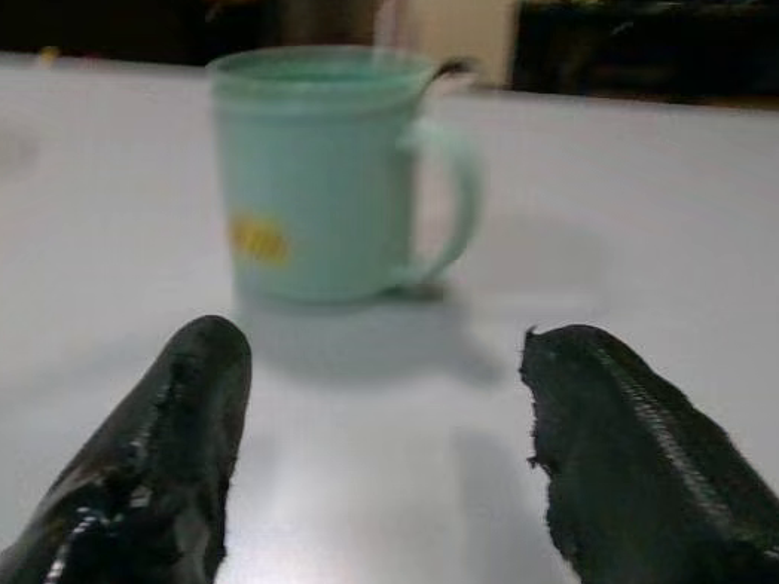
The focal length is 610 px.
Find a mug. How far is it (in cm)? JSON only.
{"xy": [323, 135], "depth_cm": 19.8}
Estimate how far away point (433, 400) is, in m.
0.189
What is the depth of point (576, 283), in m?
0.249
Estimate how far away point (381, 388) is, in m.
0.194
